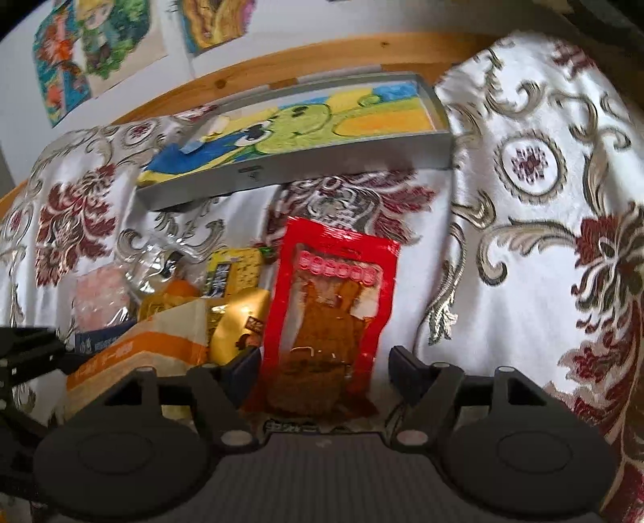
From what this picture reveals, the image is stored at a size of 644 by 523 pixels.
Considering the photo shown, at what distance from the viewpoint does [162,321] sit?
6.02 inches

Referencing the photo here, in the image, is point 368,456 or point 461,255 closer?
point 368,456

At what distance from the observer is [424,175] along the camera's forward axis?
229 mm

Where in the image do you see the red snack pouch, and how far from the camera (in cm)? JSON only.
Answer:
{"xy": [330, 318], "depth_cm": 14.3}

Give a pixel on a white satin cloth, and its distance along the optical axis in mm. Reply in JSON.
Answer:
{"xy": [535, 225], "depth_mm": 155}

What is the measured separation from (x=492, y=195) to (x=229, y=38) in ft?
1.777

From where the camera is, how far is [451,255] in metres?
0.157

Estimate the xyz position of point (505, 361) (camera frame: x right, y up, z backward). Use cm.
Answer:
(8.8, -4.1, -12.3)

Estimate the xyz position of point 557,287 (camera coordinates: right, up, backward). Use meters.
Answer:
(0.126, -0.005, -0.126)

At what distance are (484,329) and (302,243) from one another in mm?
105

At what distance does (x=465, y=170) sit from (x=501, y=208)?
0.038m

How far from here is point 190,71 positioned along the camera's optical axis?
17.61 inches

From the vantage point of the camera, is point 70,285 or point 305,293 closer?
point 305,293

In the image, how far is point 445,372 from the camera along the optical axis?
0.088m

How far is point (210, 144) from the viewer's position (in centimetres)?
39.7

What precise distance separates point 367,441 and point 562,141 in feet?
0.803

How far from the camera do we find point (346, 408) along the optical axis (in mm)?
129

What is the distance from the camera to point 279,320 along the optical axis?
140 millimetres

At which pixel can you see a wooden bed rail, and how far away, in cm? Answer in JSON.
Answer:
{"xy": [354, 52], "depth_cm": 36.2}
